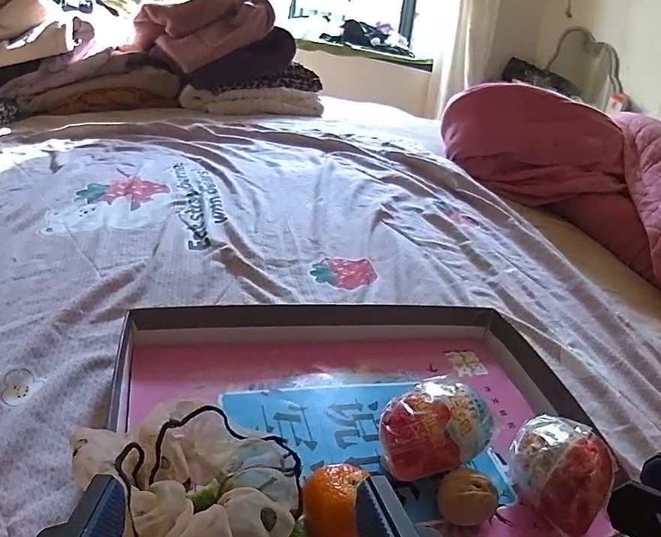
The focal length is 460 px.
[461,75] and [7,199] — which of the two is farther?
[461,75]

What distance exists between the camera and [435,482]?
0.244m

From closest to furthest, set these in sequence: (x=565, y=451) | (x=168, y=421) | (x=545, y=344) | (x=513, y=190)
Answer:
(x=168, y=421)
(x=565, y=451)
(x=545, y=344)
(x=513, y=190)

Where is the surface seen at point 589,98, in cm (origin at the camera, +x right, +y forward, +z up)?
(191.8, 286.1, 131.1)

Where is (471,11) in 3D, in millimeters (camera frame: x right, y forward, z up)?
(956, 2572, 1673)

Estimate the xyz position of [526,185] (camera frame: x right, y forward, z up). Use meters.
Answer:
(0.386, 0.851, 0.175)

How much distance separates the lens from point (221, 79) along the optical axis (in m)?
1.107

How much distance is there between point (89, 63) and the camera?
3.317 ft

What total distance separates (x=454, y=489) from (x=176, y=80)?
46.83 inches

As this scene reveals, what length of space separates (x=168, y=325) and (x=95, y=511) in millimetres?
238

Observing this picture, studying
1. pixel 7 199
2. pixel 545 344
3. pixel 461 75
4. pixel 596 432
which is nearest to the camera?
pixel 596 432

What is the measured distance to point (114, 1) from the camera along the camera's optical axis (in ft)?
4.354

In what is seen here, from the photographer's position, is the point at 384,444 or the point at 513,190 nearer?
the point at 384,444

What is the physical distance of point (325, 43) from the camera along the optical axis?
2.685m

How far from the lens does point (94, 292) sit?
0.342 m

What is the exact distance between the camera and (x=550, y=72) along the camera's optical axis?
2916 mm

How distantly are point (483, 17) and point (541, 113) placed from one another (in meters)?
2.330

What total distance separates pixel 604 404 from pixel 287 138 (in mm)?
680

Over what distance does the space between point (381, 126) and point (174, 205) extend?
0.858 metres

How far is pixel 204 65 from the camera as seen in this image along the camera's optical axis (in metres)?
1.069

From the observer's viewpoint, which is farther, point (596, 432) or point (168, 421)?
point (596, 432)

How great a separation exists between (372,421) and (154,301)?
19.7 centimetres

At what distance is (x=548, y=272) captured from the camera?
0.575m
